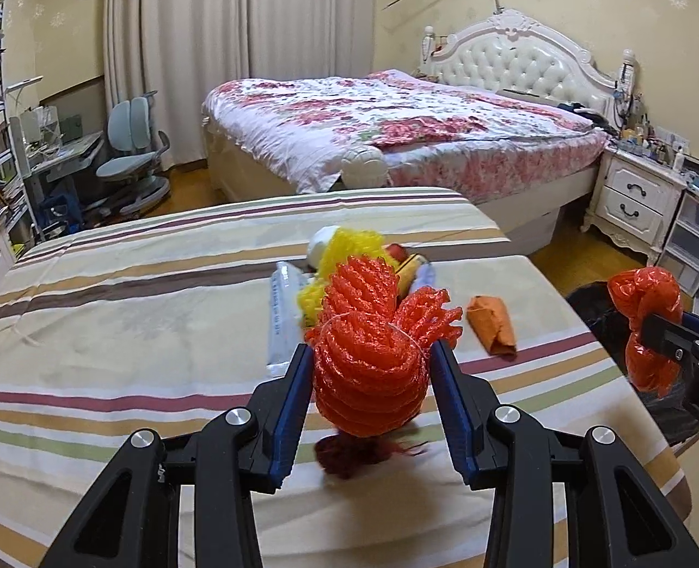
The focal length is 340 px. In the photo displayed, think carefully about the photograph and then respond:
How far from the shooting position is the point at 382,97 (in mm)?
1362

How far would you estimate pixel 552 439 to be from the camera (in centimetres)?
6.7

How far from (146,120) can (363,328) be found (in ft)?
8.01

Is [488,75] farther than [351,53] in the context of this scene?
No

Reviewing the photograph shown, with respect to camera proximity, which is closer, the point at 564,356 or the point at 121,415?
the point at 121,415

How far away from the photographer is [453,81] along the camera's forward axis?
91.23 inches

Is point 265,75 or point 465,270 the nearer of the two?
point 465,270

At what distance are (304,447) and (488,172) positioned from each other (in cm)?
92.1

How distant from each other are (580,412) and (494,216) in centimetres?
96.0

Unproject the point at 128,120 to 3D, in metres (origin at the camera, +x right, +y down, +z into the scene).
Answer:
(-1.561, -1.105, 1.741)

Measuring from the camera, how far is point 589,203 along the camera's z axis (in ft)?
5.18

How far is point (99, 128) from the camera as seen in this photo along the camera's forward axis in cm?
186.9

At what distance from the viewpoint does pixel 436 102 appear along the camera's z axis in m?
1.34

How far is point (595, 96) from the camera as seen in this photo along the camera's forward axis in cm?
142.9

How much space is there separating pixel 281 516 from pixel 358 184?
0.57 meters

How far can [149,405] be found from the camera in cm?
19.0

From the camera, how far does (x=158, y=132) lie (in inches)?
73.56

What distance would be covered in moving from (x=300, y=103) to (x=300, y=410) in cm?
131.6

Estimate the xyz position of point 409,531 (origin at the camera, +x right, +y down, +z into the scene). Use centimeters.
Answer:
(2.7, 12.4, 13.2)

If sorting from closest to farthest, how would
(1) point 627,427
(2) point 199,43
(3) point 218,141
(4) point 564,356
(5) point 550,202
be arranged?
(1) point 627,427, (4) point 564,356, (5) point 550,202, (3) point 218,141, (2) point 199,43

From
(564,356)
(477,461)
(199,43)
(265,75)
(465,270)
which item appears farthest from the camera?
(265,75)

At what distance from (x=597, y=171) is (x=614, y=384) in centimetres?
181.4

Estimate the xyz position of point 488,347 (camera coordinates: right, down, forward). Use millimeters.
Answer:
(99, 47, 224)
